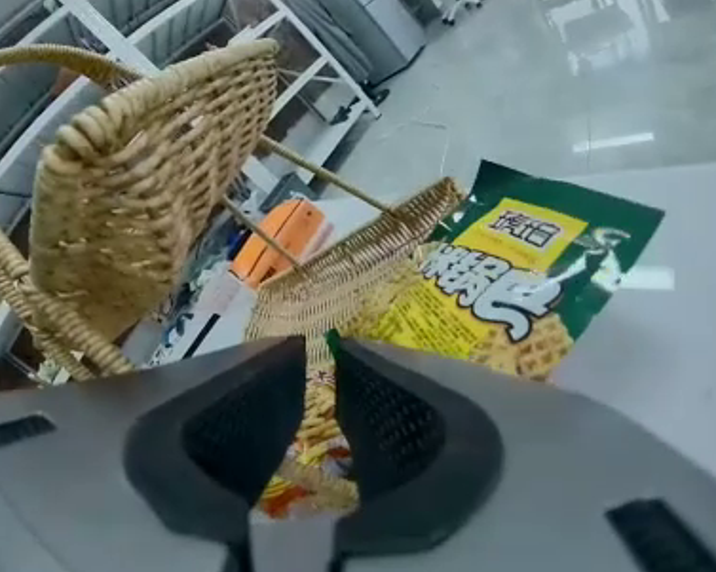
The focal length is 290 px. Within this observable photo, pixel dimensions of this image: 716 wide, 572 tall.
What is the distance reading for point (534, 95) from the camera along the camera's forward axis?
866 millimetres

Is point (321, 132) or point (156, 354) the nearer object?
point (156, 354)

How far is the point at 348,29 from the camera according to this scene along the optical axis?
1.812 metres

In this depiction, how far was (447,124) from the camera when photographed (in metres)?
1.184

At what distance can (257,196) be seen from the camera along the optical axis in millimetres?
1431

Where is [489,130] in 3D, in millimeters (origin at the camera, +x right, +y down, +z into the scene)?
(536, -575, 968)

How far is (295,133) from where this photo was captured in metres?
2.081

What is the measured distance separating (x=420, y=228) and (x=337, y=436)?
0.181 metres

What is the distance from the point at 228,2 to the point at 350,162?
1533 millimetres

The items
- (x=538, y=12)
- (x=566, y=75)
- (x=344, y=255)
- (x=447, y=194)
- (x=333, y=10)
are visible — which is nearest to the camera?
(x=447, y=194)

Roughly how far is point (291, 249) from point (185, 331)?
4.290 feet

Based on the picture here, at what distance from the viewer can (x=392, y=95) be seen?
189.6cm

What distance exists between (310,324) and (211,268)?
143.7cm

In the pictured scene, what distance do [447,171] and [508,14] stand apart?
5.287 feet

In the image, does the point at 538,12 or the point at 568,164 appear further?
the point at 538,12

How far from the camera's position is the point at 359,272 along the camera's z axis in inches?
11.73

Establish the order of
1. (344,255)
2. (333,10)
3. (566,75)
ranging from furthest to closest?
(333,10) > (566,75) > (344,255)

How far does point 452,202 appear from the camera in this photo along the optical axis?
0.228 meters

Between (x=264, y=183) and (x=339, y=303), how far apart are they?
4.591ft

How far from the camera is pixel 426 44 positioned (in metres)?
2.106

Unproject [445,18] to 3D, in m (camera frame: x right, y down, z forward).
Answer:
(0.970, -2.501, 1.955)

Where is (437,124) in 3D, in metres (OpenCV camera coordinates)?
(0.419, -0.769, 1.242)
